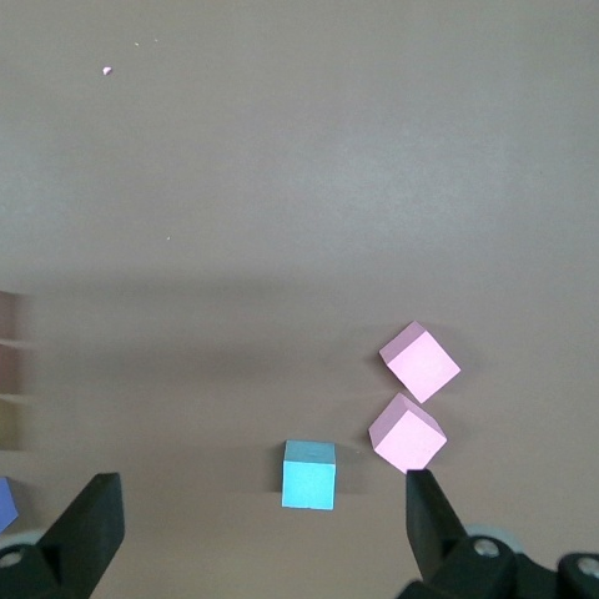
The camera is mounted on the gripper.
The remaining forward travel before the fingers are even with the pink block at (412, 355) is 370 mm.
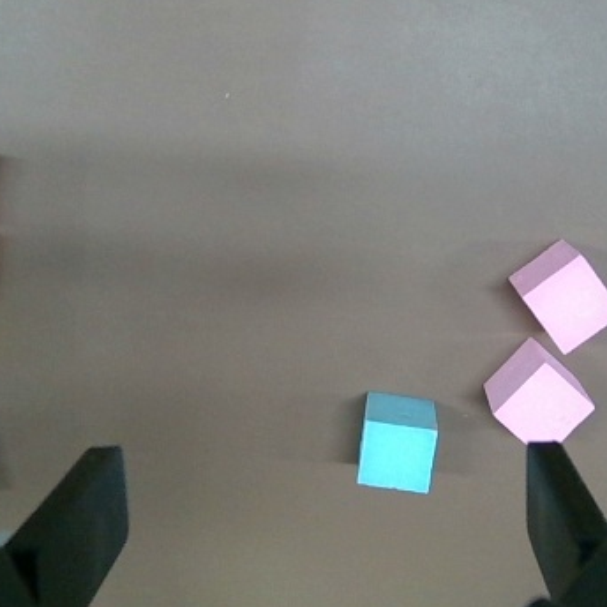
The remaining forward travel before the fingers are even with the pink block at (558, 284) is 377 mm.
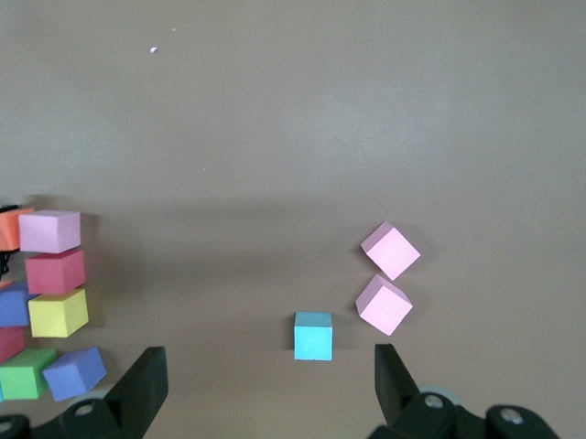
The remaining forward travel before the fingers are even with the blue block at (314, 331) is 392 mm.
